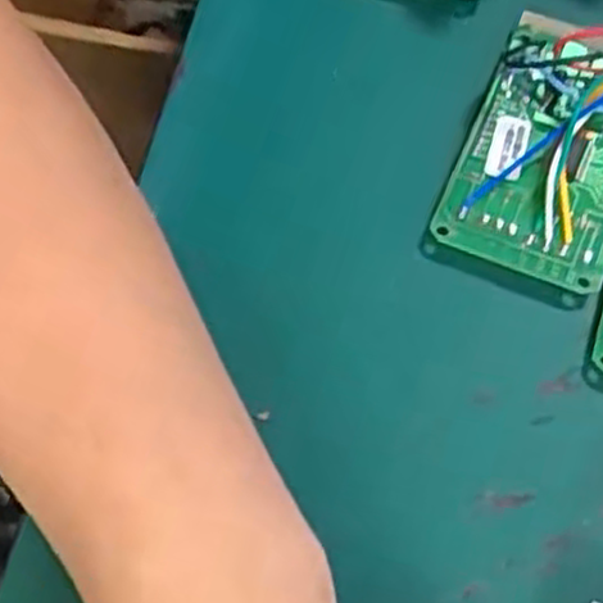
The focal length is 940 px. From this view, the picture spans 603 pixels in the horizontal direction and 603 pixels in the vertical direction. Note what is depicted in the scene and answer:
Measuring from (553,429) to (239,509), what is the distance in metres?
0.094

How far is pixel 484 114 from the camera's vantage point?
0.278 meters

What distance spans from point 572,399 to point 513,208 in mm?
55

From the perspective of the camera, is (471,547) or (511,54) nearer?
(471,547)

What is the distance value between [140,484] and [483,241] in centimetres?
12.1

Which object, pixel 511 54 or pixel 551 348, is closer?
pixel 551 348

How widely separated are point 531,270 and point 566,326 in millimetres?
18

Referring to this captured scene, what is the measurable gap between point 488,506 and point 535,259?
6.8cm

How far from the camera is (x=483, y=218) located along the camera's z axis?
26.1 centimetres

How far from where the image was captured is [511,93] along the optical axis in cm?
27.4

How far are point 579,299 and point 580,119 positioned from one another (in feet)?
0.169

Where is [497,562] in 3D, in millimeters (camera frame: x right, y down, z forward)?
(49, 66, 235)

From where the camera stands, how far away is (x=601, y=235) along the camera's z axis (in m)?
0.256

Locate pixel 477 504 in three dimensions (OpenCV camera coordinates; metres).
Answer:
(0.045, 0.052, 0.240)

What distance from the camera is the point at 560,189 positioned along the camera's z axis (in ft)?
0.854

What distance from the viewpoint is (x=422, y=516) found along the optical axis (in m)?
0.242

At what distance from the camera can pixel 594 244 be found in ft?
0.838

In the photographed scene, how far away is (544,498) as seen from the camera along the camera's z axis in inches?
9.39

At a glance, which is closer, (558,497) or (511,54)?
(558,497)

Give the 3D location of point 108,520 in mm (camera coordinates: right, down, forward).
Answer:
(-38, 43, 186)

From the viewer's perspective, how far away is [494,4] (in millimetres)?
292

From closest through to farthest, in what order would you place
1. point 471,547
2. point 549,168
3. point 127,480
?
point 127,480 < point 471,547 < point 549,168

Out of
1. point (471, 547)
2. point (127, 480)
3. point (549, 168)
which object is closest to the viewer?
point (127, 480)
